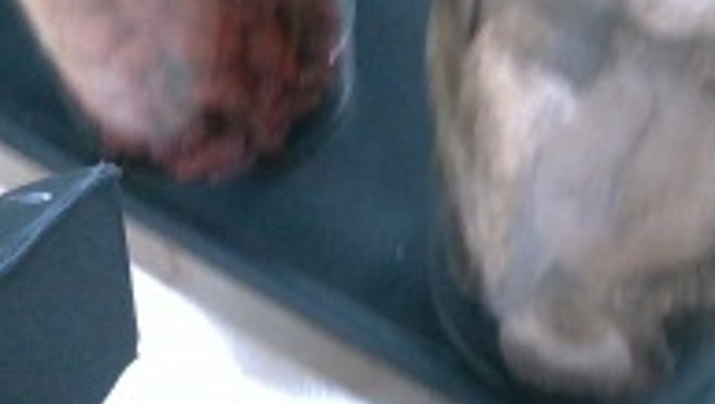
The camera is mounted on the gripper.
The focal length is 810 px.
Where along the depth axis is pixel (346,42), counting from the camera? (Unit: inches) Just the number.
7.0
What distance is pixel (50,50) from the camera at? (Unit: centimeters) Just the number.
15.8
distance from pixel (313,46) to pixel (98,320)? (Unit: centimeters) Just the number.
9.0
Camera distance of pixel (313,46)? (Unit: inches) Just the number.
6.4
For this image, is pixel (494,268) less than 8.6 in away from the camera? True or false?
true
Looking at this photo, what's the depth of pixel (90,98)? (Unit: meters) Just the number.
0.164
